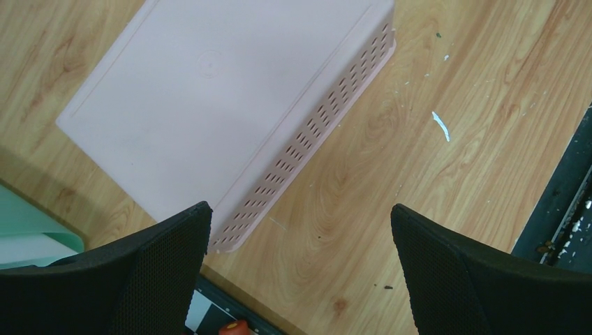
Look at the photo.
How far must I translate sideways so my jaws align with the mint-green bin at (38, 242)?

Left: 24.3 cm.

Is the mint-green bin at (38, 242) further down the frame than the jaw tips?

Yes.

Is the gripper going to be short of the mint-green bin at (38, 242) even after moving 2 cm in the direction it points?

Yes.

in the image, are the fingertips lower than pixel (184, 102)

Yes.

